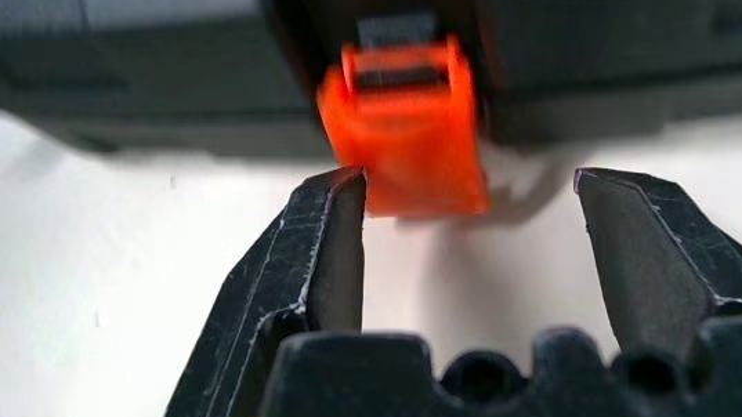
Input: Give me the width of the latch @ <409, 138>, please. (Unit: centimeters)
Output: 3.0cm or so.
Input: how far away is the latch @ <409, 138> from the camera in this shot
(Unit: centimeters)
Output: Somewhere near 10.6cm.
